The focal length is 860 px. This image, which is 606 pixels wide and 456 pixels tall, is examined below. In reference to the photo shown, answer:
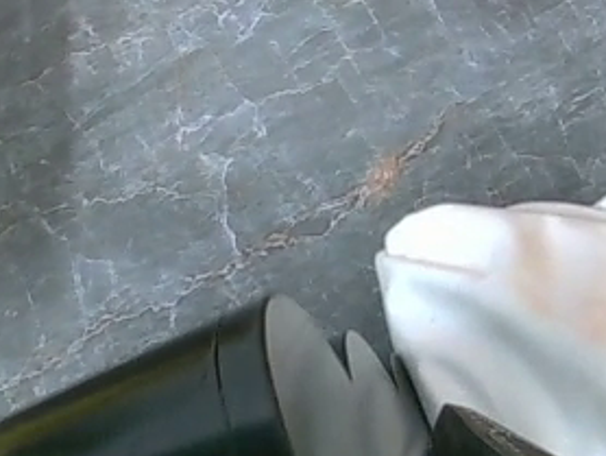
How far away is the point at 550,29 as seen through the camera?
1.038 ft

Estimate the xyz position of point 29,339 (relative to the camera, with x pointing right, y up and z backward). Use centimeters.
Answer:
(-11.5, -4.7, -34.8)

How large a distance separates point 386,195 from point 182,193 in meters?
0.082

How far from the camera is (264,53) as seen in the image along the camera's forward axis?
34.7 centimetres

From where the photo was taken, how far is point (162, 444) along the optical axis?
4.99 inches

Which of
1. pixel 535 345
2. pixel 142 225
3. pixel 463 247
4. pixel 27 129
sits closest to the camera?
pixel 535 345

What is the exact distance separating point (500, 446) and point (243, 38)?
0.843ft

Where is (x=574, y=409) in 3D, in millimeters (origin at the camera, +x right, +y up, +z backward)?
(78, -53, -252)

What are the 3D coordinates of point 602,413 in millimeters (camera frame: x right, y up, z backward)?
(84, -53, -247)

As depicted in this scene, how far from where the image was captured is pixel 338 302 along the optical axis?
0.314m

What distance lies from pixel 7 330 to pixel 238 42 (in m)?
0.154

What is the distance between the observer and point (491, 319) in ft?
0.878

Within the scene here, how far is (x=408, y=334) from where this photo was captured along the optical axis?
0.946ft

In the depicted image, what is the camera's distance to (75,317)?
0.344 meters

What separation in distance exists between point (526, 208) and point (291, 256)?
0.283 ft

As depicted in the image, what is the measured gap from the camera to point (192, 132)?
34.7 centimetres

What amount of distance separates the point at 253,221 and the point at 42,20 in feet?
0.471

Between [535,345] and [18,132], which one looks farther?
[18,132]

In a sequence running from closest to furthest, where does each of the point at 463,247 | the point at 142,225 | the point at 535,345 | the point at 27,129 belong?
the point at 535,345 < the point at 463,247 < the point at 142,225 < the point at 27,129

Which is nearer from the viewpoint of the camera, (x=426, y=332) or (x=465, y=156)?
(x=426, y=332)

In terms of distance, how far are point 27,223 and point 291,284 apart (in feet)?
0.405

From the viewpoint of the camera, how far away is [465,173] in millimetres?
312

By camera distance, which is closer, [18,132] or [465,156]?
[465,156]
